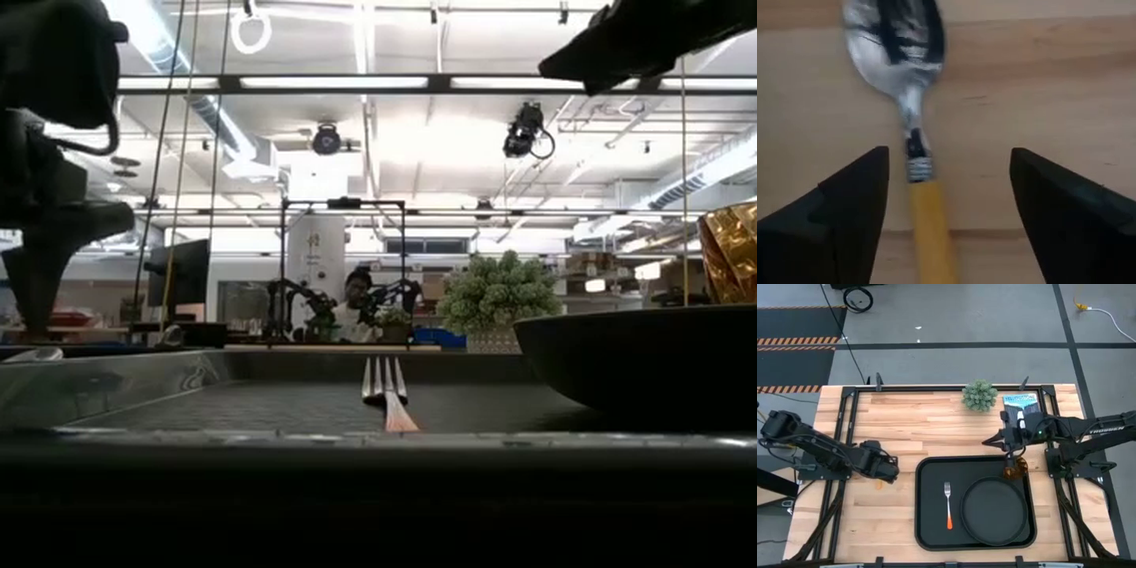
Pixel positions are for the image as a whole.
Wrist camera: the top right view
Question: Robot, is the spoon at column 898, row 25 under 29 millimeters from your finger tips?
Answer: No

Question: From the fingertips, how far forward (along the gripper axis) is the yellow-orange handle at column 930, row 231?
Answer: 0.023 meters

